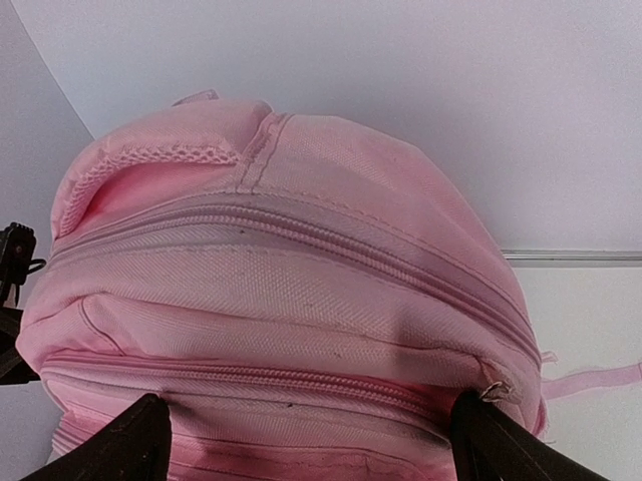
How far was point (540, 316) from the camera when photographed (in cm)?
41.5

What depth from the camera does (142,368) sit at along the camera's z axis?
0.10m

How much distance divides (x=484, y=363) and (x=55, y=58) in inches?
33.47

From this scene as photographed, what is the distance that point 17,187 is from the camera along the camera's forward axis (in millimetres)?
511

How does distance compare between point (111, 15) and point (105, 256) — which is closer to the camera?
point (105, 256)

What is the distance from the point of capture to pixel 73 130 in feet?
2.05

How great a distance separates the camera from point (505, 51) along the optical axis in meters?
0.31

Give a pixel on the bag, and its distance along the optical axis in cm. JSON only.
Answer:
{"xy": [302, 302], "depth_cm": 8.7}

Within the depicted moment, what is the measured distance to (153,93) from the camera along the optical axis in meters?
0.53

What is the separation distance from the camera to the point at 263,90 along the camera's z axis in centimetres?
46.5

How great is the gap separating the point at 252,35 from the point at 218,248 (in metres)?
0.42

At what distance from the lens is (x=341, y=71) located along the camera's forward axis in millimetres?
407

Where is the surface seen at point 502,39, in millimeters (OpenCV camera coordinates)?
(210, -225, 301)

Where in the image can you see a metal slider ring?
(494, 392)

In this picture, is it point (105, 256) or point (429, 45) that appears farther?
point (429, 45)

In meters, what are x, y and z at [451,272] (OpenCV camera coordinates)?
(0.043, 0.010, 0.102)

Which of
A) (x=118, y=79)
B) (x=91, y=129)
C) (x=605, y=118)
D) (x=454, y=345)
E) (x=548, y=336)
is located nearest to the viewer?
(x=454, y=345)

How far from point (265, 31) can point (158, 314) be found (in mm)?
420

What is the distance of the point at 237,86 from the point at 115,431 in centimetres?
49.8
